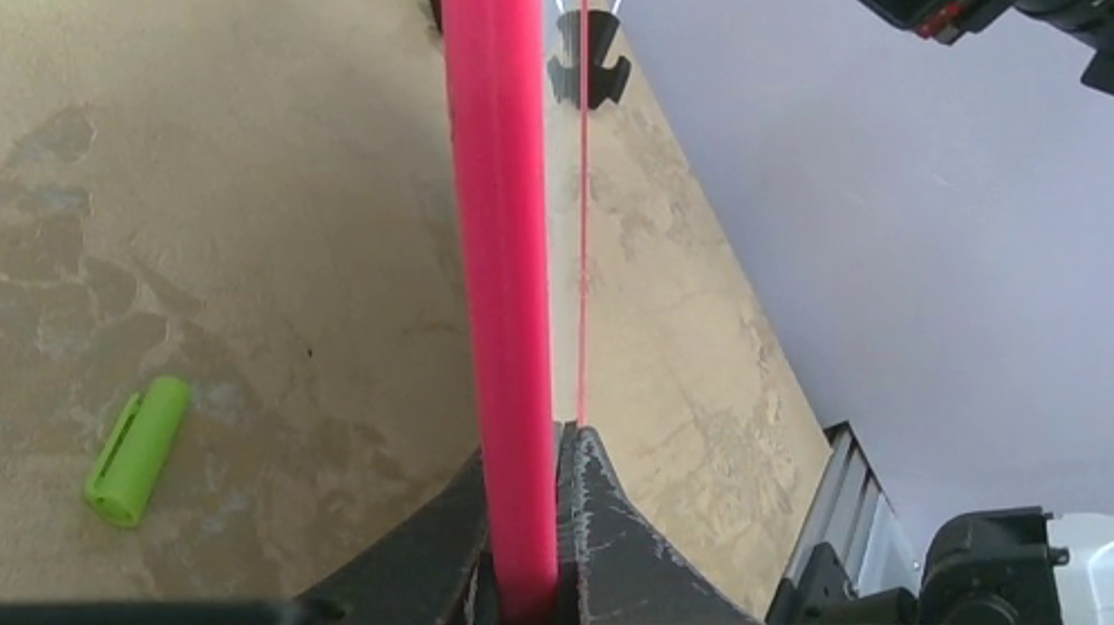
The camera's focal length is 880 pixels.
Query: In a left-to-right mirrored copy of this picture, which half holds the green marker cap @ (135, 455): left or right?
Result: right
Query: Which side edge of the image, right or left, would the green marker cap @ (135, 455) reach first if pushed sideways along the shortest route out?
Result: left
